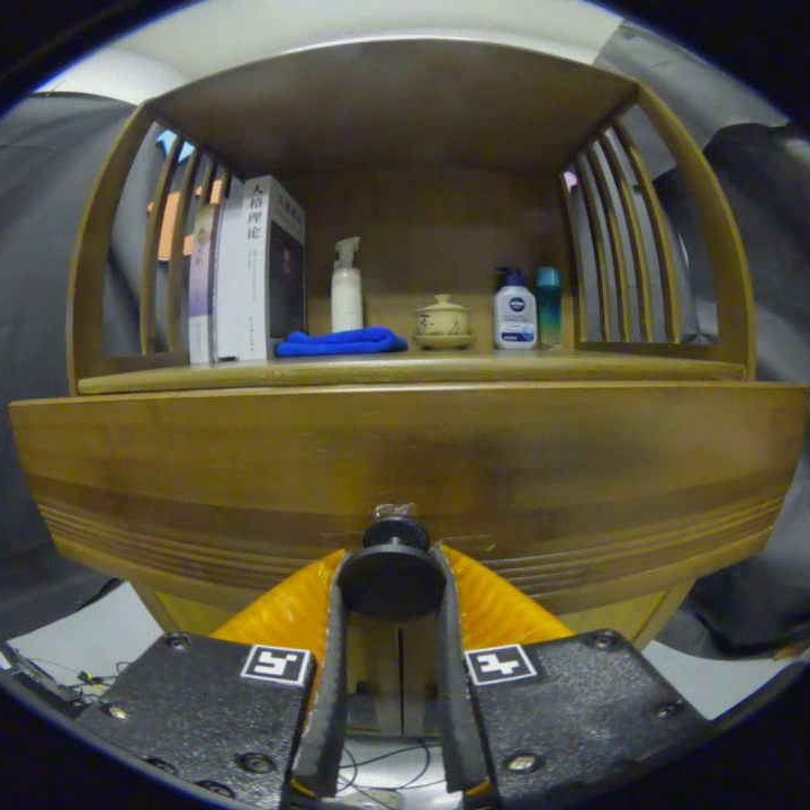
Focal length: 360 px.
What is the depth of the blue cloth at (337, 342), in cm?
41.4
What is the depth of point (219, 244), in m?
0.36
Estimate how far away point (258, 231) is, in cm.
35.0
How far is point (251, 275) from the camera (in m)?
0.36
